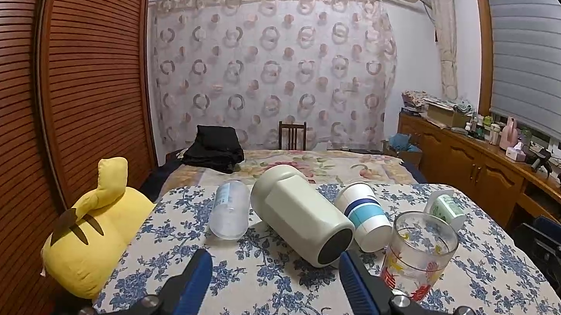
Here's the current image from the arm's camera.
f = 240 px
Input: Which side of the frosted plastic cup at (x=230, y=208), left or right in the image, would need padding to protect it from a sideways knock against the yellow plush toy?
Output: left
Input: If they were matching objects, which would take up more pixels in this wrist-camera shot, the yellow plush toy or the cream tumbler?
Output: the cream tumbler
Input: Which way, left or right in the camera's view, would the small green cup at (x=447, y=208) move if kicked on the side turned toward the yellow plush toy?
Output: right
Input: After rotating the photo 90 degrees clockwise, is the small green cup at (x=447, y=208) higher or lower than the cream tumbler?
Output: lower
Input: If the gripper always grabs whichever remaining object is closest to the camera, would it grab the yellow plush toy earlier than the cream tumbler?
Output: no
